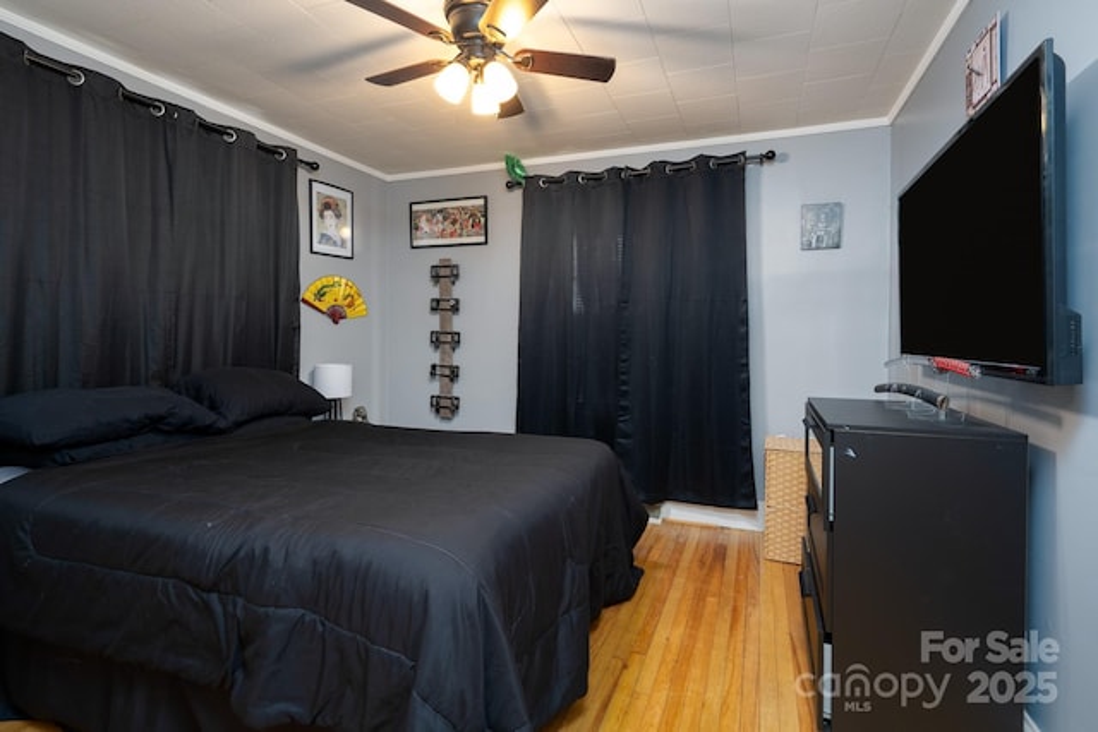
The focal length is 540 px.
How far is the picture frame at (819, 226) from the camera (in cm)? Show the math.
Edge pixels: (821, 202), (821, 250)
Actual span ~ 28.9 cm
Span in pixels = 250 - 202 = 48 px
Distance = focal length * actual span / span in pixels = 540 * 28.9 / 48 = 325.1 cm
